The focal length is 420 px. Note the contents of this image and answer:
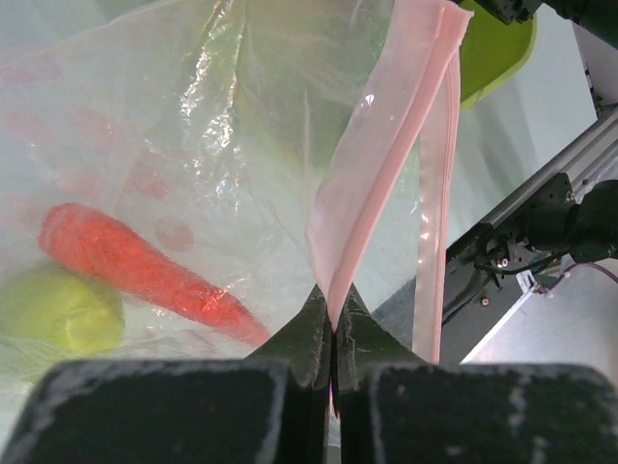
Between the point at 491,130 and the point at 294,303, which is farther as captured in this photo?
the point at 491,130

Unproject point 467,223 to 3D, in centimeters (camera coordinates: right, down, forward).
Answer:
(19.8, -1.0, 50.2)

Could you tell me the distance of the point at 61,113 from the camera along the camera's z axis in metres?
0.311

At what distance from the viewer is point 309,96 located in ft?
1.286

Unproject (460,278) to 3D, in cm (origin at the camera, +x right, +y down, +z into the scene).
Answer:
(18.4, 5.7, 49.2)

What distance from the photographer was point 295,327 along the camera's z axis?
98mm

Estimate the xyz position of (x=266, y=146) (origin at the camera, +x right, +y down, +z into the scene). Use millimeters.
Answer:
(-37, -77, 377)

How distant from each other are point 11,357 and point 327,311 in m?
0.292

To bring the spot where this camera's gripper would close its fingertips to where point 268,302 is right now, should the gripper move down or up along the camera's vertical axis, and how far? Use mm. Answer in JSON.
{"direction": "down", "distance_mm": 45}

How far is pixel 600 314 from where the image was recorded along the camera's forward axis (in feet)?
2.101

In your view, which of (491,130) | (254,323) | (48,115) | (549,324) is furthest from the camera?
(549,324)

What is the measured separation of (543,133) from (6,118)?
1.964 ft

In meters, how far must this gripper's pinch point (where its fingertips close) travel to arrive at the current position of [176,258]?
0.234

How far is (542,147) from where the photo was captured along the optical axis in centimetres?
56.0

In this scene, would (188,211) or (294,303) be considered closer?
(188,211)

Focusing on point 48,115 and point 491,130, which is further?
point 491,130

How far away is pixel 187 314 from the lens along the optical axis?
1.164 feet

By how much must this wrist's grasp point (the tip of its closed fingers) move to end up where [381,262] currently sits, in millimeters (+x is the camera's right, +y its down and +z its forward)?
(69, 14, 295)

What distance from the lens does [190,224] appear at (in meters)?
0.353

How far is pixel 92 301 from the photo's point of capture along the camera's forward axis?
323 mm

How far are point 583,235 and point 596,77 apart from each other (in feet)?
1.260

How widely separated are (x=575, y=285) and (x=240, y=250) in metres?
0.524

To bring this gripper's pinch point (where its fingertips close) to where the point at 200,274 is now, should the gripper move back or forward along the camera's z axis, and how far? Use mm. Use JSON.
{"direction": "forward", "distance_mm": 211}

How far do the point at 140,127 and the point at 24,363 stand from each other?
0.189 meters

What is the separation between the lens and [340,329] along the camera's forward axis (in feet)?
0.321

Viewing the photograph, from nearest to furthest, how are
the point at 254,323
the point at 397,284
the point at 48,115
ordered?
the point at 48,115
the point at 254,323
the point at 397,284
